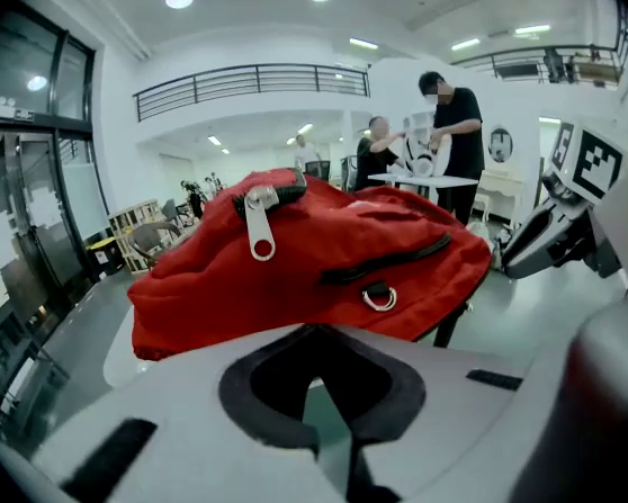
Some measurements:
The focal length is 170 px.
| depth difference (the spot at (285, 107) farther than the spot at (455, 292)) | 3037 millimetres |
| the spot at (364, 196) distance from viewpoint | 374 millimetres |
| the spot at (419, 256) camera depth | 159 millimetres |
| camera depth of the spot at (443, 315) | 138 millimetres |
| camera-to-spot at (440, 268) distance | 160 millimetres |
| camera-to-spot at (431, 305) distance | 135 millimetres |
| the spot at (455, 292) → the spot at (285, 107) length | 4633 millimetres |
